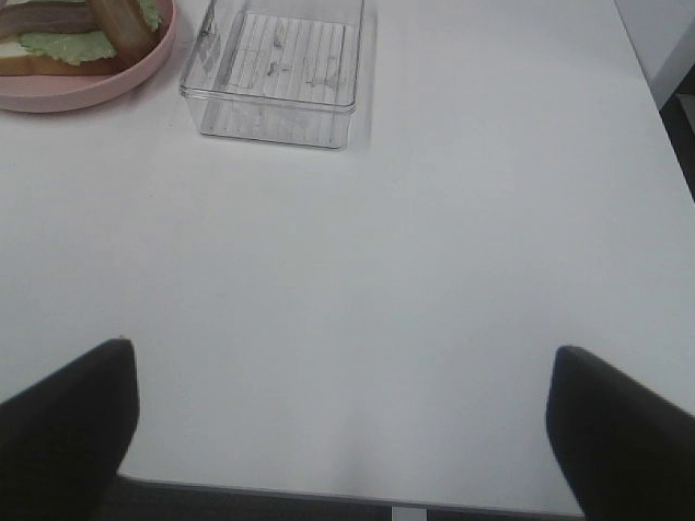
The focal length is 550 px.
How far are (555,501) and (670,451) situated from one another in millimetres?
257

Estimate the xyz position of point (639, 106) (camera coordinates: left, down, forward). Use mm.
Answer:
(-265, -140, 497)

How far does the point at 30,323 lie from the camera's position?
34.4cm

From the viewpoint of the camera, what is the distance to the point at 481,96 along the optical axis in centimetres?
48.8

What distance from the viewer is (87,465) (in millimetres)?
99

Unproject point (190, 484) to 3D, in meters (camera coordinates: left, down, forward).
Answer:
(0.084, 0.120, 0.301)

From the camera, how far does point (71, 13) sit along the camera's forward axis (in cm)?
45.5

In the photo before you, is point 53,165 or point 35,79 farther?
point 35,79

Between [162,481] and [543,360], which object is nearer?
[162,481]

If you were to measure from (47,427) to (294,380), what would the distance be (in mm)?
255

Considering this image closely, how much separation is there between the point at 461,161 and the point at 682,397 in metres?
0.224

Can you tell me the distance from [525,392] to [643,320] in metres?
0.105

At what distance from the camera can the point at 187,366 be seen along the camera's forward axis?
336mm

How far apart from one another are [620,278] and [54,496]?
0.388 m

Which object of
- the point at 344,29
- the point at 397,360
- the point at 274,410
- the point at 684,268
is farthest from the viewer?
the point at 344,29

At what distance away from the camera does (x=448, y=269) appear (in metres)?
0.386

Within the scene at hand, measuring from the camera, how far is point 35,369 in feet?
1.078

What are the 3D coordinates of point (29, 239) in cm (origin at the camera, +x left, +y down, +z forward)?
(21.6, -1.5, 37.5)

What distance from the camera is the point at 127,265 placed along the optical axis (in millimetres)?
370

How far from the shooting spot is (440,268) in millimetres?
386

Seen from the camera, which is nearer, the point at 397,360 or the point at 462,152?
the point at 397,360

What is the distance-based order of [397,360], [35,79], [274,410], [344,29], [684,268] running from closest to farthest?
[274,410]
[397,360]
[684,268]
[35,79]
[344,29]

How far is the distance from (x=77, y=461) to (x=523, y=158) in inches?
16.58
